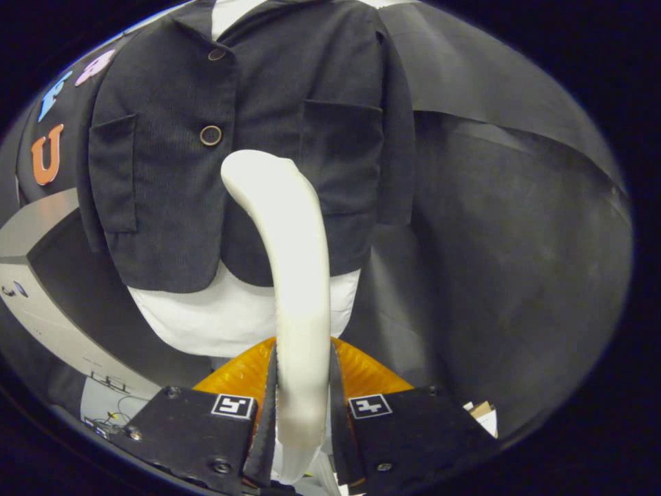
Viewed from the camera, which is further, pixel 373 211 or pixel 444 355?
pixel 444 355

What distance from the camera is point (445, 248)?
478 millimetres

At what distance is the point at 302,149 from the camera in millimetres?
200

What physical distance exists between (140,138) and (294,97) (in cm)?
16.5

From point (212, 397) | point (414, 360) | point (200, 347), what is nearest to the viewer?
point (212, 397)

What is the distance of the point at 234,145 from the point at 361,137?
131 mm

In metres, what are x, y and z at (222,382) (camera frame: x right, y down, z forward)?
(-0.048, 0.072, 0.075)

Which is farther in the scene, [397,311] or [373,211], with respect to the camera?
[397,311]

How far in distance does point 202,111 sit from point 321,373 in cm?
25.9

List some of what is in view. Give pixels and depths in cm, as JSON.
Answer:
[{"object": "dark buttoned jacket", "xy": [246, 104], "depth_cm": 15.7}, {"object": "white shirt", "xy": [218, 321], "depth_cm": 26.6}, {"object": "garment steamer", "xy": [295, 276], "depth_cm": 11.5}]

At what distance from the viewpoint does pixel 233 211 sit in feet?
0.69

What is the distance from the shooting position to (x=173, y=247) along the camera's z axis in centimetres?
20.1

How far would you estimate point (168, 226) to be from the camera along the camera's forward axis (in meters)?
0.19

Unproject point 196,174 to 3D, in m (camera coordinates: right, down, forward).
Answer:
(-0.128, -0.084, 0.176)

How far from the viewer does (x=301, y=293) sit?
0.11m

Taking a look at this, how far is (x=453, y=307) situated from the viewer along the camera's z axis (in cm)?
48.3

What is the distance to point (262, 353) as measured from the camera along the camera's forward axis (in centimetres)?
10.9
